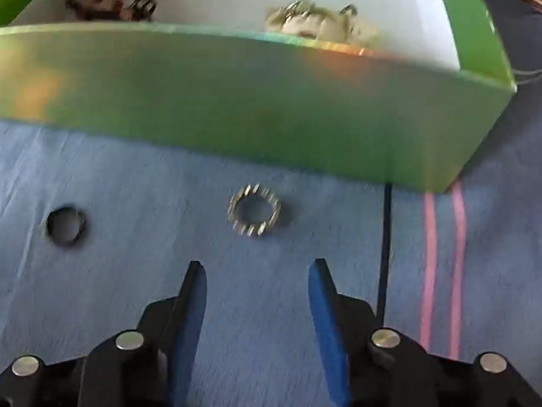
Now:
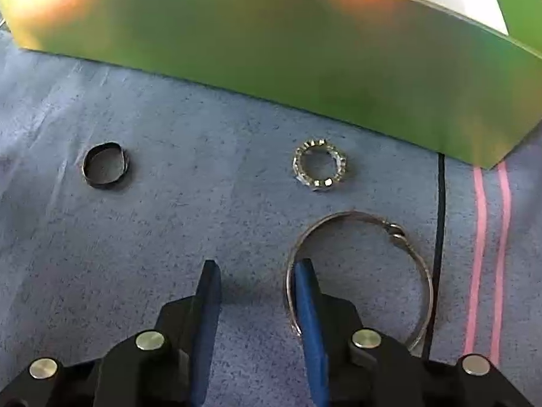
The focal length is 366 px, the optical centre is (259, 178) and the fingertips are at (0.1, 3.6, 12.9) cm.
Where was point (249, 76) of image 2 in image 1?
[192, 132]
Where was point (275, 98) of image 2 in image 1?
[216, 150]
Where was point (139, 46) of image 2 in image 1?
[94, 112]
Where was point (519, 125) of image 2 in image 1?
[463, 145]
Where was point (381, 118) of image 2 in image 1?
[323, 158]
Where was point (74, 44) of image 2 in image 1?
[37, 114]
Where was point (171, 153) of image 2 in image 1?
[121, 211]
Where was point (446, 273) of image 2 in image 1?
[392, 309]
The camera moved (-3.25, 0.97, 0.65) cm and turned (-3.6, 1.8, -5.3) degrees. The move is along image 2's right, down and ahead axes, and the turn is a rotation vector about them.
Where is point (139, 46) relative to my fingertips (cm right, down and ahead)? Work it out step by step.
In image 1: (94, 112)
Lens distortion: too large to triangulate
Estimated depth ≈ 15.6 cm
Right of the camera ≈ -5.6 cm
Down from the camera ≈ -6.1 cm
From the fingertips = (right, down, depth) - fingertips = (-5.6, -6.1, 15.6) - (0.1, 3.6, 12.9) = (-5.7, -9.7, 2.7) cm
Between the fingers? no
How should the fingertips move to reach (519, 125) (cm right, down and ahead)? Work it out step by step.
In image 1: (463, 145)
Lens distortion: too large to triangulate
Estimated depth ≈ 12.4 cm
Right of the camera ≈ 11.0 cm
Down from the camera ≈ -2.2 cm
From the fingertips = (right, down, depth) - fingertips = (11.0, -2.2, 12.4) - (0.1, 3.6, 12.9) = (10.9, -5.8, -0.5) cm
Between the fingers? no
